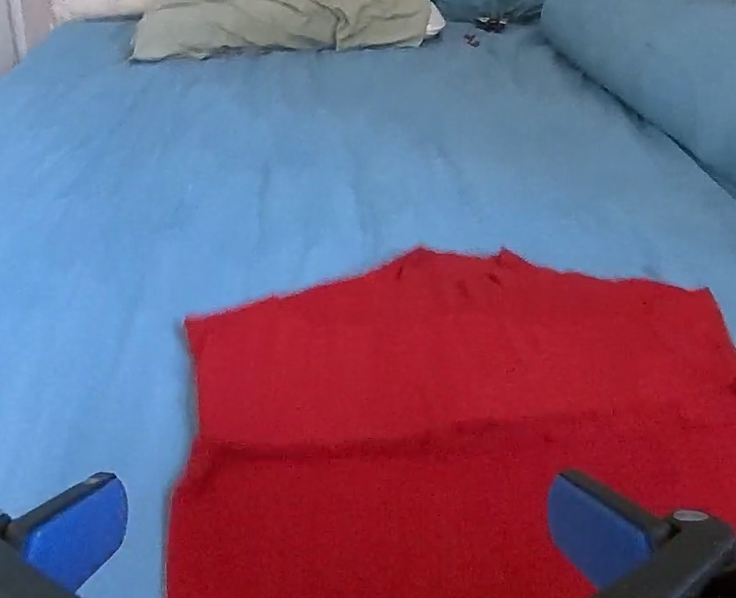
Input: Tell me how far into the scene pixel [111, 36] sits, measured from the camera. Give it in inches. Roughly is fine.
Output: About 53 inches
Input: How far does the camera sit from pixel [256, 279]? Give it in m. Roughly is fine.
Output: About 0.58 metres
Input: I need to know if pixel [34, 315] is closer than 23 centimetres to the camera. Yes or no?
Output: No
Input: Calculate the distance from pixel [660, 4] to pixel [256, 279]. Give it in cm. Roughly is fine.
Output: About 88 centimetres
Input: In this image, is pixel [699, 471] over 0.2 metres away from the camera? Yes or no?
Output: Yes
